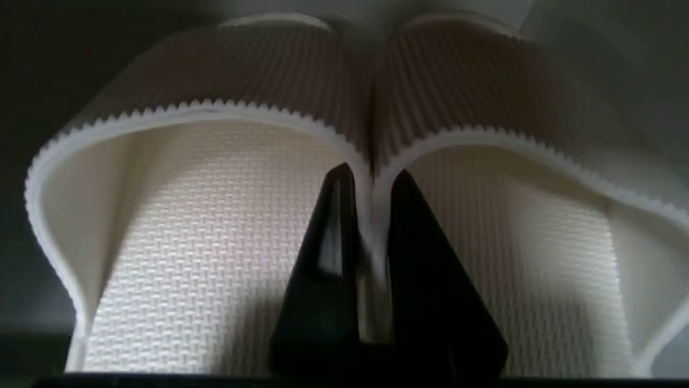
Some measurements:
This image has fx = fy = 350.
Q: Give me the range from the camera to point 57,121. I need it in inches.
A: about 8.3 inches
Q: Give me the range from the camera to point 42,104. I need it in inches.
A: about 8.2 inches
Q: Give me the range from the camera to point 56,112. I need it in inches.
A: about 8.3 inches
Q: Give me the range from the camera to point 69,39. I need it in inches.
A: about 7.6 inches
